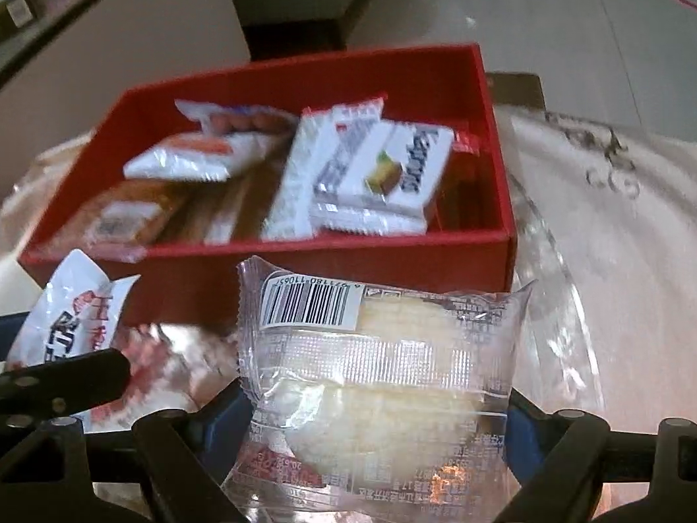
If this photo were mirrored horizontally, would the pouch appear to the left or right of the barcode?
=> right
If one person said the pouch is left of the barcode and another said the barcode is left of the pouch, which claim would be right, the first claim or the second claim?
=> the first claim
